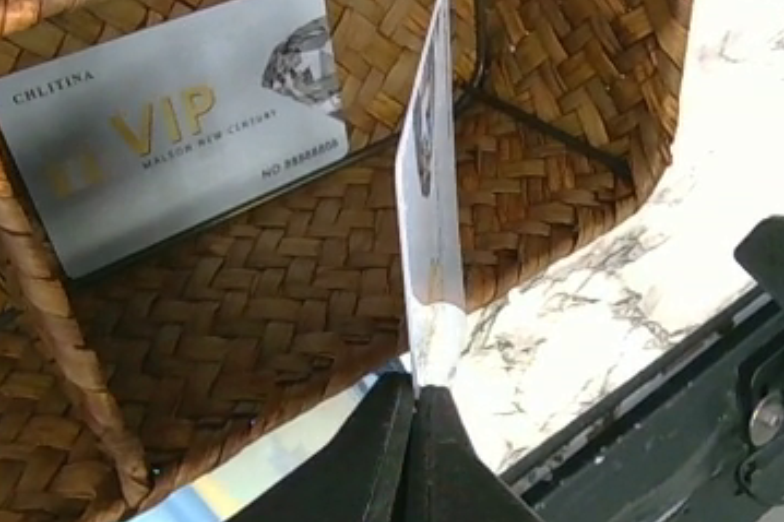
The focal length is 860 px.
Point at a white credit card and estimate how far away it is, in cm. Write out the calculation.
Position in the image: (149, 134)
Opposite edges: (149, 28), (214, 216)
Size in the image = √((214 − 149)² + (216 − 28)²) = 199 px
Actual size ≈ 5.2 cm
Distance from the camera = focal length × actual size ÷ size in the image = 860 × 5.2 ÷ 199 = 22.5 cm
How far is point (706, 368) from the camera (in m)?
0.41
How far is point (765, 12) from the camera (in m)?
0.35
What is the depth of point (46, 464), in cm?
17.2
